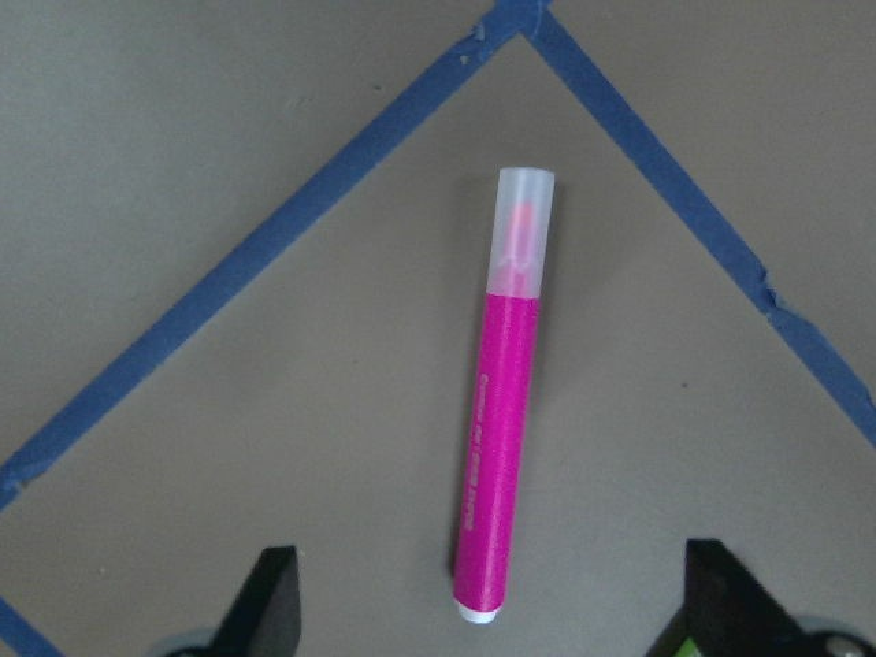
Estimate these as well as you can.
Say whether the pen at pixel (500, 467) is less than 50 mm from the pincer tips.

yes

